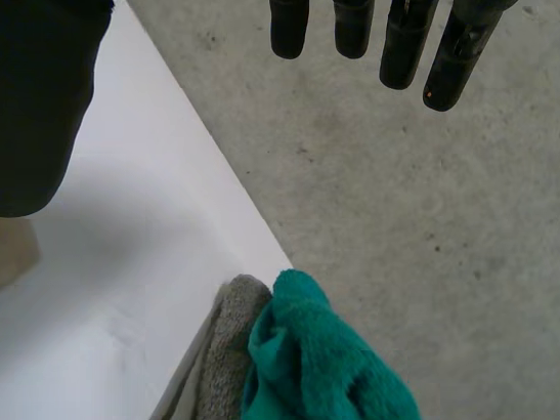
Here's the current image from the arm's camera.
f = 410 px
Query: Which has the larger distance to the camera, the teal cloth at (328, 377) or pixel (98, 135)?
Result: I think pixel (98, 135).
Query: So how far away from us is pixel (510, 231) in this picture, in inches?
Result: 23.4 inches or so.
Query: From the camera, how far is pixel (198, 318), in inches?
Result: Depth: 13.2 inches.
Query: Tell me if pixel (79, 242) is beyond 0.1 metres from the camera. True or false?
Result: true
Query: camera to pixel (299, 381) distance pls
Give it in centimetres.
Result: I'd estimate 21.7 centimetres.
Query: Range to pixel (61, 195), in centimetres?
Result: It's roughly 26.2 centimetres from the lens.
